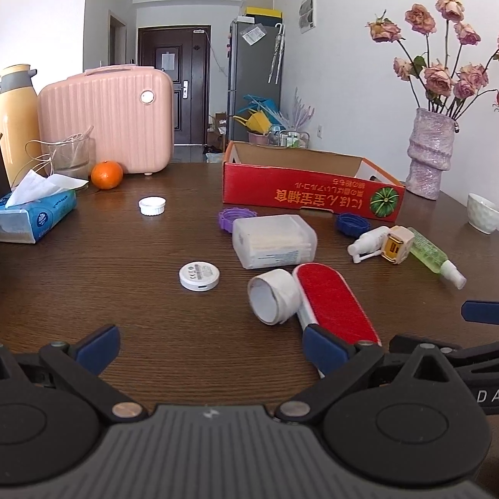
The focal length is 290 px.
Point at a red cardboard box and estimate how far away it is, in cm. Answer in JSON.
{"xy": [259, 175], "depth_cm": 43.8}
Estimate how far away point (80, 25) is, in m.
1.816
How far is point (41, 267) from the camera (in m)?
0.304
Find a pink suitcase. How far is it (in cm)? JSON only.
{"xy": [127, 103], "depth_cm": 50.2}
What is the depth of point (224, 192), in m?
0.463
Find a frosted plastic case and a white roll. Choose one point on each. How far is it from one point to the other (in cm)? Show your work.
Frosted plastic case: at (278, 240), depth ≈ 30.1 cm
White roll: at (274, 295), depth ≈ 22.3 cm
Offset in the image plane ≈ 5.3 cm
Depth offset = 30.1 − 22.3 = 7.8 cm
Total distance = √(offset in the image plane² + depth offset²) = √(5.3² + 7.8²) = 9.4 cm
